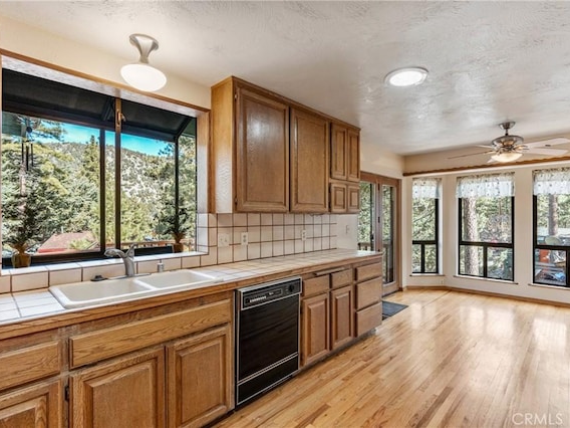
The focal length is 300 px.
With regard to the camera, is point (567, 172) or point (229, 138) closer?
point (229, 138)

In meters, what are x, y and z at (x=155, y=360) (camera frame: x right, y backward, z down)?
(-0.67, -1.60, 0.76)

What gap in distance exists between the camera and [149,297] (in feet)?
5.12

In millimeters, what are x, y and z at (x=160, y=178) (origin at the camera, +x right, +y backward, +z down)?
(-1041, -2575, -298)

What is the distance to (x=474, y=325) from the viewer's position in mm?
3367

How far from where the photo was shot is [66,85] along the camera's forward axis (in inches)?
82.7

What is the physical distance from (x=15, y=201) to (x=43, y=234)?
0.25 meters

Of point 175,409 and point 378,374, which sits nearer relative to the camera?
point 175,409

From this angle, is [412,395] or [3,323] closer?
[3,323]

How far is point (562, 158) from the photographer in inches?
143

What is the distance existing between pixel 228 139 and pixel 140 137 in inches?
29.5

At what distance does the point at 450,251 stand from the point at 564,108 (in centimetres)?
271

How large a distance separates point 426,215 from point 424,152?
1083 millimetres

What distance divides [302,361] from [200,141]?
6.48 feet

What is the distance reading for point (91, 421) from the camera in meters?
1.41

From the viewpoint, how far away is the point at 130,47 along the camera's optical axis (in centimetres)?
192

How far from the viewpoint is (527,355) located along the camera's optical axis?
2619 mm

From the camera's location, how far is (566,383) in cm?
217

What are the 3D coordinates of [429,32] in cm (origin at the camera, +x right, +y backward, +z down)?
(81, -166, -102)

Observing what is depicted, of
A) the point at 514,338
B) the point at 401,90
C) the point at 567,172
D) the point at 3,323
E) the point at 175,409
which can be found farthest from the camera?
the point at 567,172

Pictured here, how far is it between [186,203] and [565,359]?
3584 mm

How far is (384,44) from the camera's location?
1794 mm

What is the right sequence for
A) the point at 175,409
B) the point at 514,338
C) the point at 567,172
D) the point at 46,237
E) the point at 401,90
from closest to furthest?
the point at 175,409, the point at 46,237, the point at 401,90, the point at 514,338, the point at 567,172
